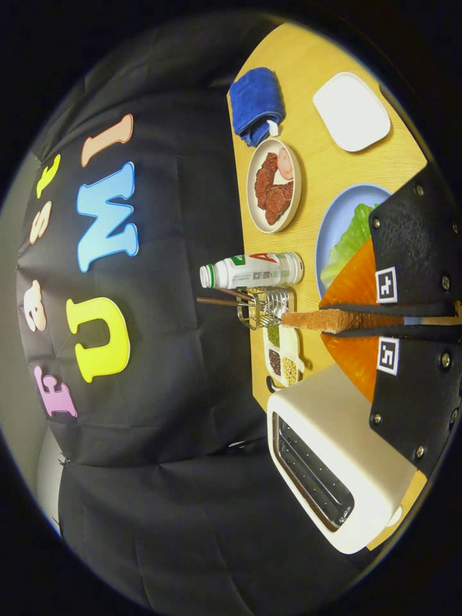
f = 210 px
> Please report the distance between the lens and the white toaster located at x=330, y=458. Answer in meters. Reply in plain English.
Relative to the camera, the white toaster located at x=330, y=458 sits at a depth of 0.101 metres.
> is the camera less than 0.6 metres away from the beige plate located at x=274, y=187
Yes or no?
Yes
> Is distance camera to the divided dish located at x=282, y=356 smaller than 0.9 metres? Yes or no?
Yes
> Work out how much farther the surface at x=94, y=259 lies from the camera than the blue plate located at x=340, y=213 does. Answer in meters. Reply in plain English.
Compared with the blue plate located at x=340, y=213, the surface at x=94, y=259 is farther from the lens by 0.334 metres.
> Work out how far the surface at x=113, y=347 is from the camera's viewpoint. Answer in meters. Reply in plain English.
From the lens, the surface at x=113, y=347 is about 0.628 metres away.
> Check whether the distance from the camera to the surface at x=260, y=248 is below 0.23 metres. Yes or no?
No
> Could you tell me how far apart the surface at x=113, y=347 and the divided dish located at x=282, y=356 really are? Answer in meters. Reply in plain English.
Measured point to point, the surface at x=113, y=347 and the divided dish located at x=282, y=356 are 0.637 metres apart.
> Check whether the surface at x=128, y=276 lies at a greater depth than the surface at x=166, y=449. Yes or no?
No
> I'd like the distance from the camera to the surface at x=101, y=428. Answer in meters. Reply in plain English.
The surface at x=101, y=428 is at a depth of 0.625 metres.
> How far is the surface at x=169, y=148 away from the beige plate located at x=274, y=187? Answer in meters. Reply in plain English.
The segment joining the surface at x=169, y=148 and the beige plate located at x=274, y=187 has a length of 0.524 metres.
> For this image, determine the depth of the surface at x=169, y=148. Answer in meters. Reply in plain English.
The camera's distance to the surface at x=169, y=148 comes out to 0.567 metres.
